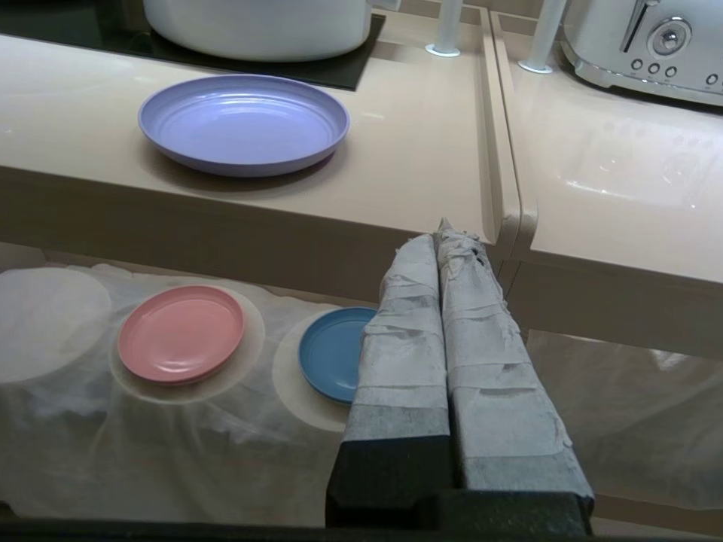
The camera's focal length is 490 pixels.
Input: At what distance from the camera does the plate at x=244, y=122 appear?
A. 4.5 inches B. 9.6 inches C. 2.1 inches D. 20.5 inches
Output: D.
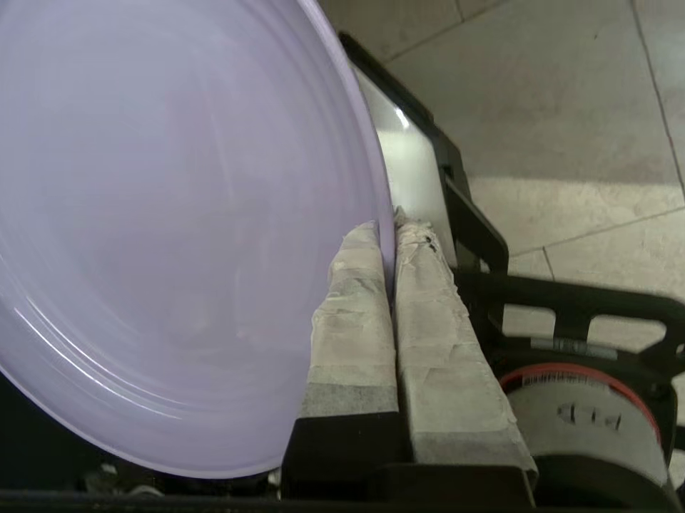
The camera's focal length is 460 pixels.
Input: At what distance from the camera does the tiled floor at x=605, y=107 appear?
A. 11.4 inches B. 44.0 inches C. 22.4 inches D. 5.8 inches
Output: C.
